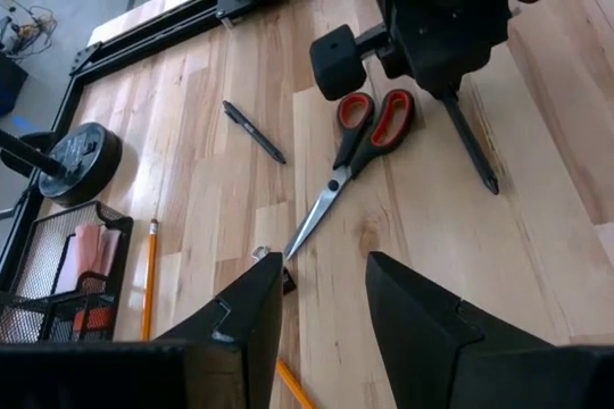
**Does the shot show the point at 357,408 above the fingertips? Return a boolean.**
false

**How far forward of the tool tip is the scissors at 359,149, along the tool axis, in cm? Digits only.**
25.3

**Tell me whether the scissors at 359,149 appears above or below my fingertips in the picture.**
above

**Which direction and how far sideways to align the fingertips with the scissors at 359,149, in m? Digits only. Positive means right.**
+0.048

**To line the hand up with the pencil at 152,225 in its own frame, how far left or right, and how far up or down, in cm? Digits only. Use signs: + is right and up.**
(-17.7, -10.7)

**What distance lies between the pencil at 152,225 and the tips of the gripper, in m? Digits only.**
0.356

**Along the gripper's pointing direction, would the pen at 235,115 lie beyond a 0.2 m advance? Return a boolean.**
true

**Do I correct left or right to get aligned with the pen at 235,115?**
left

